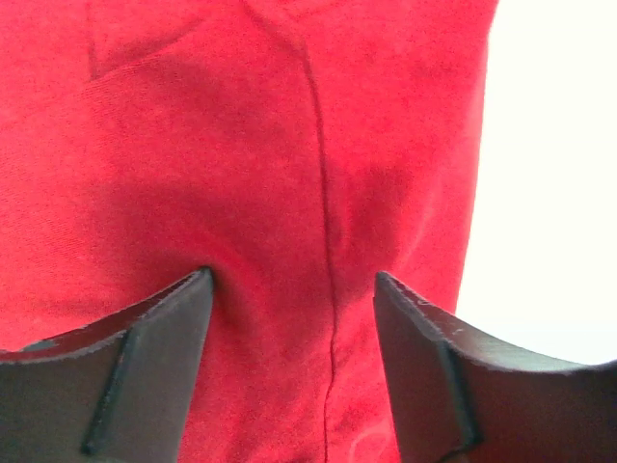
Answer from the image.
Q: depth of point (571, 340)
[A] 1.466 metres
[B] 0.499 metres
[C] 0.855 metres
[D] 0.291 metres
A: D
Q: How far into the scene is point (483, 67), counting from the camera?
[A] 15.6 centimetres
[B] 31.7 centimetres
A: A
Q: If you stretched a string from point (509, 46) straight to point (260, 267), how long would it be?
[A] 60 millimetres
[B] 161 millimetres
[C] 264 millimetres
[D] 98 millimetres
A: B
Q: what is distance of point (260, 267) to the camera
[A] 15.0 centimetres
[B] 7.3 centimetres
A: A
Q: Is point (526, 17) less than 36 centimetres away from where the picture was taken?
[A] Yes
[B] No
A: A
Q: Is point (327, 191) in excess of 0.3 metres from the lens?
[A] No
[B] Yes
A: A
